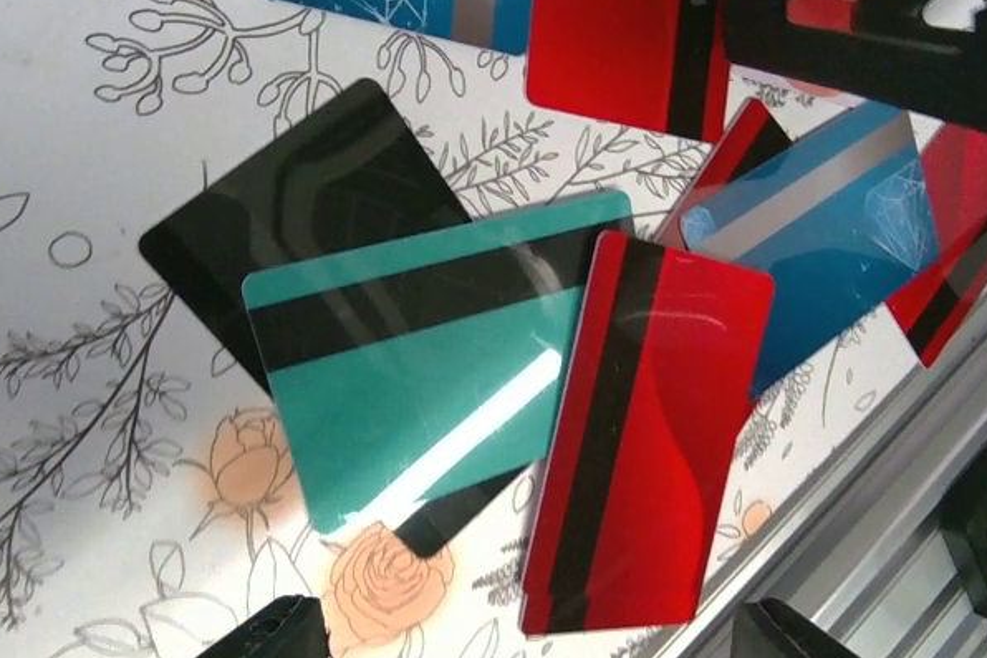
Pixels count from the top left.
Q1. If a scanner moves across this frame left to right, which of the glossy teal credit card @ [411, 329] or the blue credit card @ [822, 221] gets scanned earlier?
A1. the glossy teal credit card

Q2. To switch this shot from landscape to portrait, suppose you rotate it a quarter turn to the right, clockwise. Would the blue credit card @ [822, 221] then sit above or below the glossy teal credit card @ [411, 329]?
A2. below

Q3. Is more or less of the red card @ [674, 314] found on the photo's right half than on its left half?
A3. more

